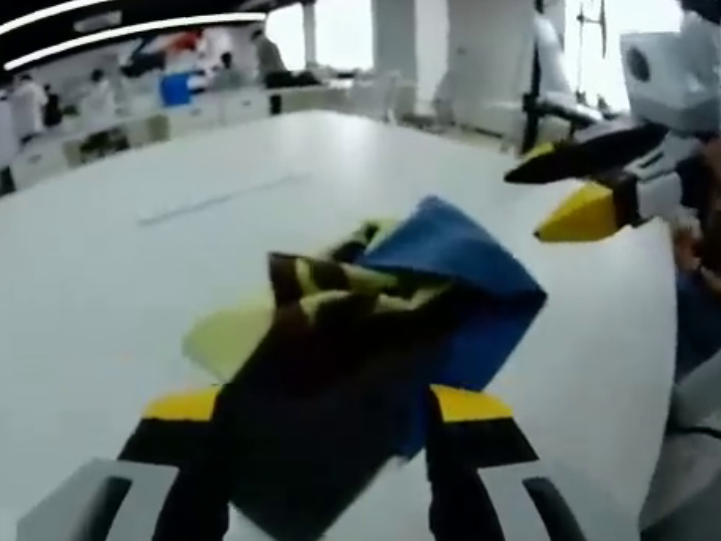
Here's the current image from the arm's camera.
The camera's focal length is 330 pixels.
Query: Could you estimate how far the spot at pixel (542, 409) is from the camera in m? Number only.
Result: 0.189
Query: Give the depth of the spot at pixel (82, 32) relative to the camera. Answer in m. Number only.
Result: 3.107
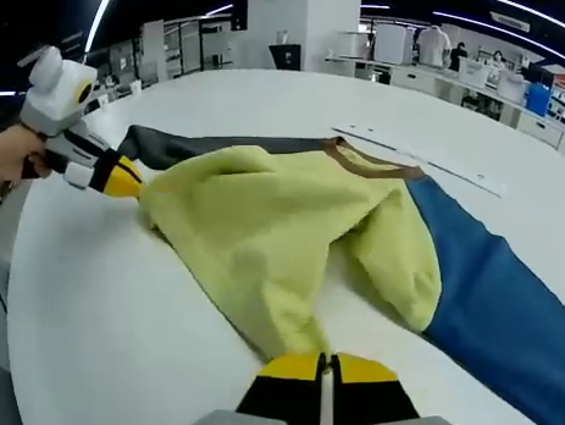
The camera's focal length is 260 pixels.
Query: Could you estimate how far the spot at pixel (491, 214) is from the camera in m? Number only.
Result: 0.229
Query: Give the depth of the spot at pixel (452, 32) relative to the camera. Answer in m. Number only.
Result: 3.897
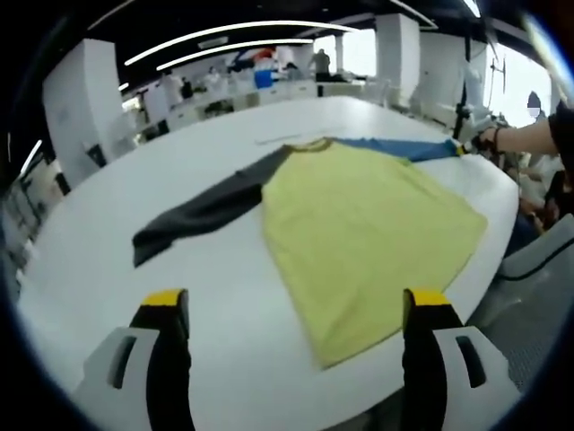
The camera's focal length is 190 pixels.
Query: Could you estimate how far the spot at pixel (154, 83) is from the camera in m? Number only.
Result: 3.190
Query: Give the depth of the spot at pixel (392, 191) relative to the camera. Answer in m. Number only.
Result: 0.309
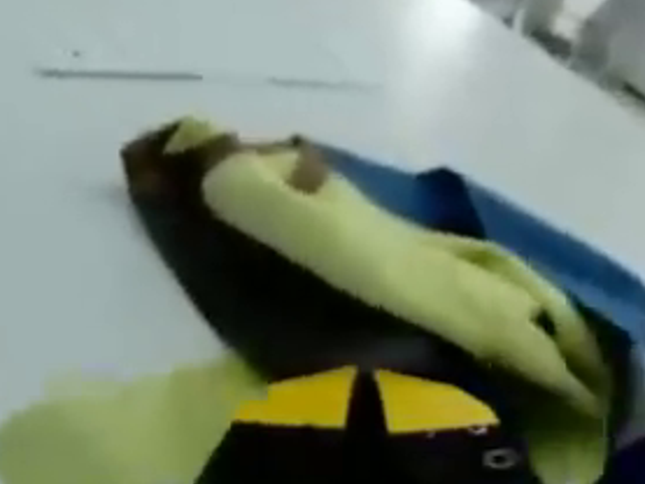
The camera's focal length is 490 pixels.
Query: Could you estimate how far the spot at pixel (147, 461) is from the camera in m? Number only.
Result: 0.147
Query: Give the depth of the spot at pixel (322, 436) relative to the camera. Answer in m. Number only.
Result: 0.092
